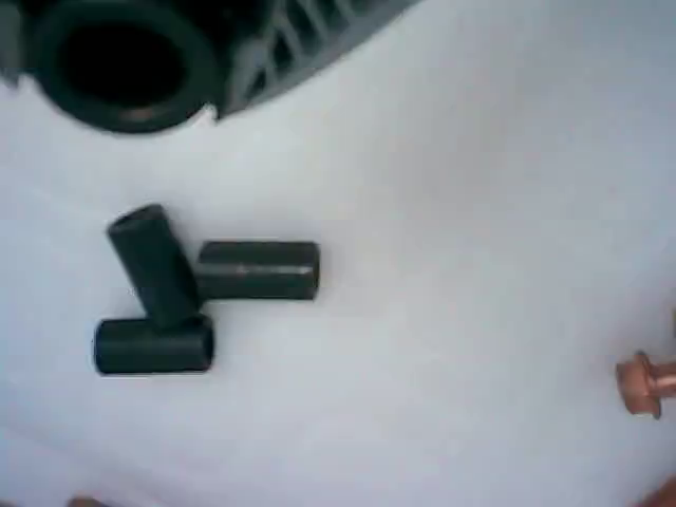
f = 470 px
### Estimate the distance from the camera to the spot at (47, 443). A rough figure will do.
Approximately 24 centimetres.

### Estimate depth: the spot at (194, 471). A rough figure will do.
About 25 centimetres.

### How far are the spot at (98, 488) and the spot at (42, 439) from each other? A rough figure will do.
Estimated: 4 centimetres.

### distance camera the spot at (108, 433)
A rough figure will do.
It's 25 centimetres away.

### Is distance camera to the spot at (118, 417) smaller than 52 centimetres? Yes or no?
Yes

